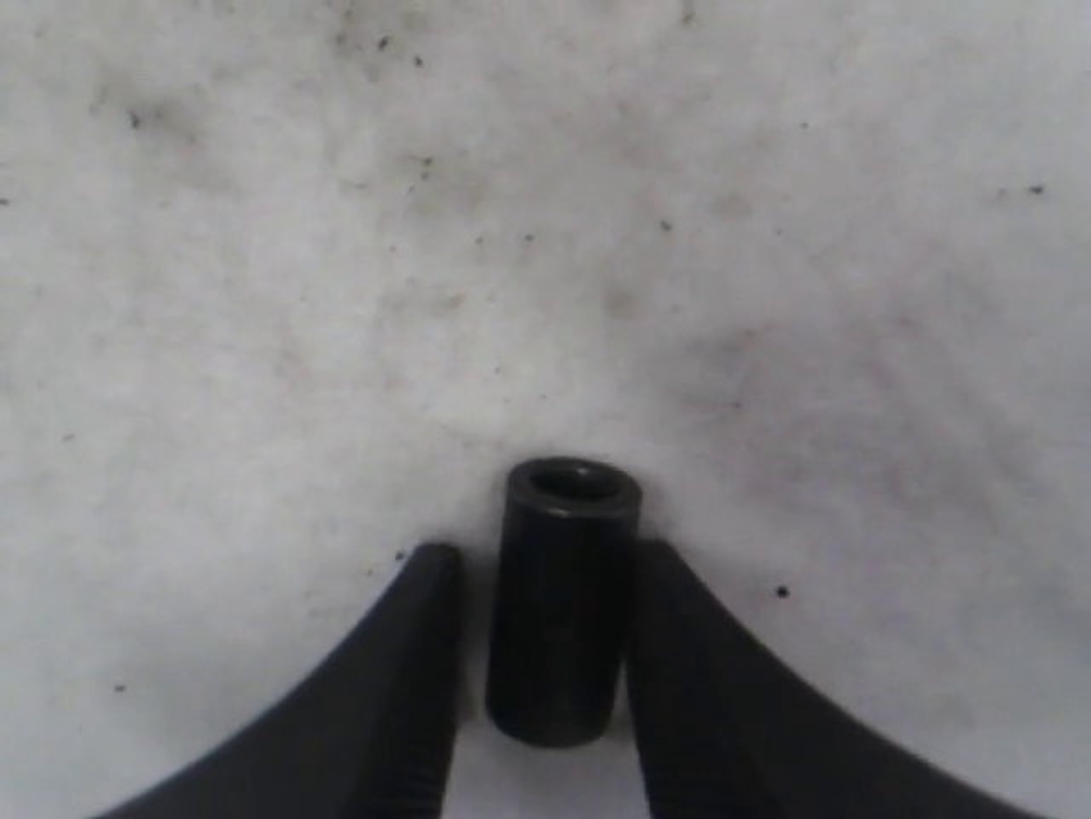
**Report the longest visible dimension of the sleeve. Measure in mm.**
38

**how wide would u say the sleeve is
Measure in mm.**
18

